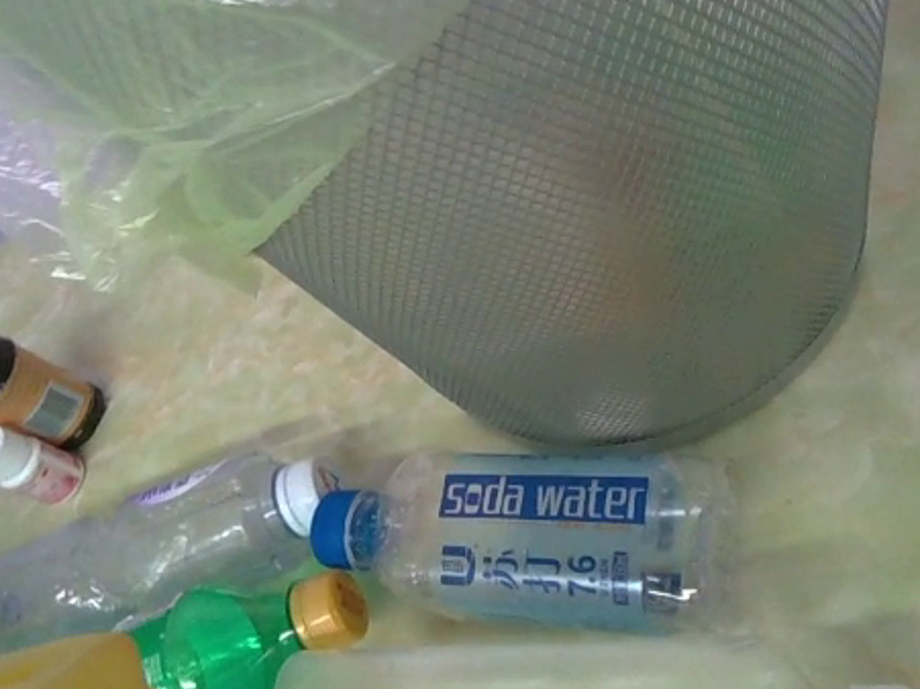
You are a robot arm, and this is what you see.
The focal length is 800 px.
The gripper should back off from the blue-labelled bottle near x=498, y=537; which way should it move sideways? right
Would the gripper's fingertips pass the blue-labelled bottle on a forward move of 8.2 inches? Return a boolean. true
